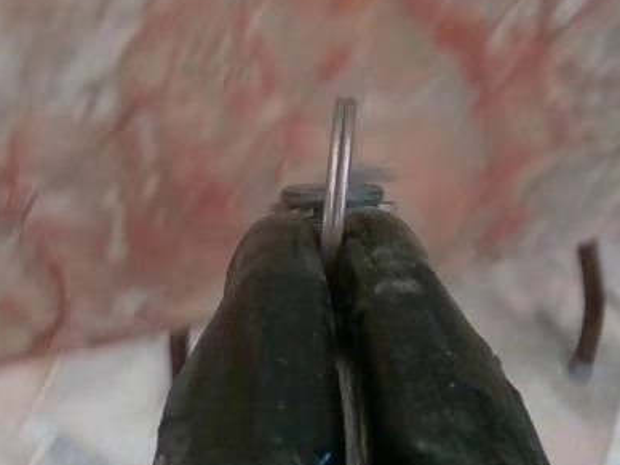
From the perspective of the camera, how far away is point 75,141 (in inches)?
14.02

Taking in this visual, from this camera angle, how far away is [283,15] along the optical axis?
1.063 ft

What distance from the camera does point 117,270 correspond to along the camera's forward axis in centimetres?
47.1

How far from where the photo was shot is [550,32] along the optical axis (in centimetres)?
38.5

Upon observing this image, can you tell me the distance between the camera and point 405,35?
357 millimetres

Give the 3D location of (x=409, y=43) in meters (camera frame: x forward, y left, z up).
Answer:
(0.362, -0.055, 0.105)

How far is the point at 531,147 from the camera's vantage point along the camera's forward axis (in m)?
0.47

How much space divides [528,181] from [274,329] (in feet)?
1.57

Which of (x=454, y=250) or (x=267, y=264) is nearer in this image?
(x=267, y=264)

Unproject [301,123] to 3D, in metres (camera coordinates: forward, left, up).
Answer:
(0.392, 0.006, 0.066)

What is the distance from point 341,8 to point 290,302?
0.29 meters

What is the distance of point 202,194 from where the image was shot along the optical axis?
16.64 inches

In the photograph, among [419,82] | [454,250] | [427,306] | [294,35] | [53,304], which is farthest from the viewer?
[454,250]

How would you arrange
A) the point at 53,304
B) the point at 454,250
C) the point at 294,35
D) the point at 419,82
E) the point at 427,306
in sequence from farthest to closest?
the point at 454,250
the point at 53,304
the point at 419,82
the point at 294,35
the point at 427,306

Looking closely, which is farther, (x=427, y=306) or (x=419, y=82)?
(x=419, y=82)

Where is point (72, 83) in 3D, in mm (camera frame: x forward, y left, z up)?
(322, 122, 76)

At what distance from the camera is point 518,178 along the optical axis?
1.647 ft

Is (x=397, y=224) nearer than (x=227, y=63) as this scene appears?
Yes

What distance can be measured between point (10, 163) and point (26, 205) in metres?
0.04

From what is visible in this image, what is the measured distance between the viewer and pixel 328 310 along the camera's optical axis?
69 millimetres

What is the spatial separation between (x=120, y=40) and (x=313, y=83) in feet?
0.37

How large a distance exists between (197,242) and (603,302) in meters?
0.49

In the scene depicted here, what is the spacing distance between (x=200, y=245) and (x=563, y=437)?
0.54 meters
